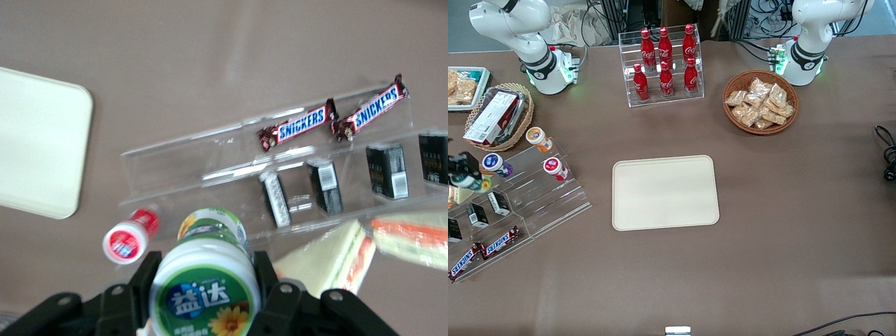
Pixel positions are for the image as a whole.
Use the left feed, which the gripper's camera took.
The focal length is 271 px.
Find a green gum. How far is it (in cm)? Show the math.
Position in the image: (204, 299)
Opposite edges: (157, 272), (254, 272)
Apparent size = 254 − 157 = 97 px
Actual size ≈ 4.5 cm
Distance = focal length × actual size ÷ apparent size = 271 × 4.5 ÷ 97 = 12.6 cm
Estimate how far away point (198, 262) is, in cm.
12.1
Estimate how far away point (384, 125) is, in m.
0.479
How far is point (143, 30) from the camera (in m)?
0.491
